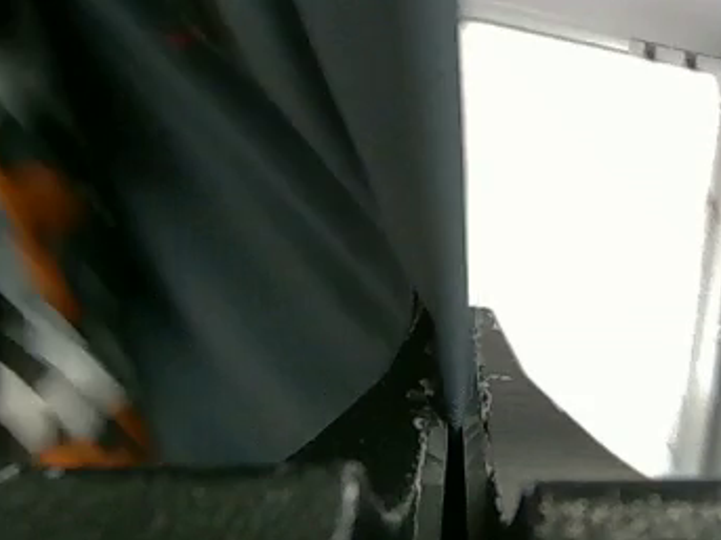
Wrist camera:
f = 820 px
1. Estimate how far from the lens the surface at (652,297) is. No need to be exact.
46 centimetres.
2. How far back from the lens is the surface at (242,482)? No need to be exact.
4 centimetres.
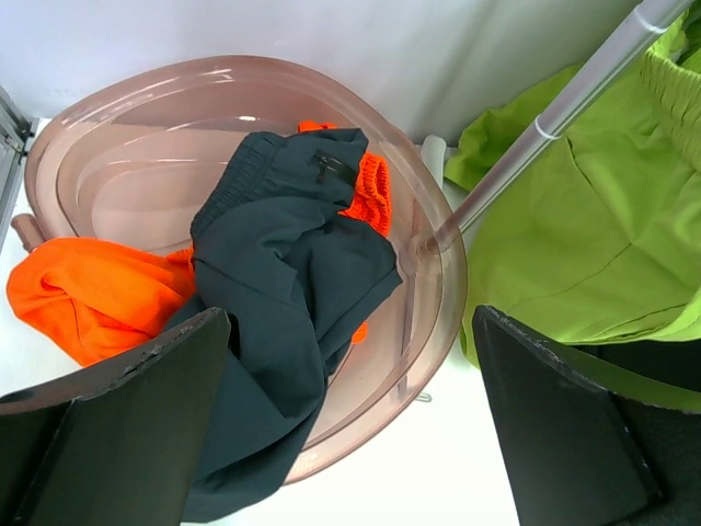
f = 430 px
3. Estimate how far from the lens the surface at (629,351) is. No need to be exact.
43 centimetres.
4. How far back from the lens is the surface at (257,331)? No need to be exact.
35 centimetres.
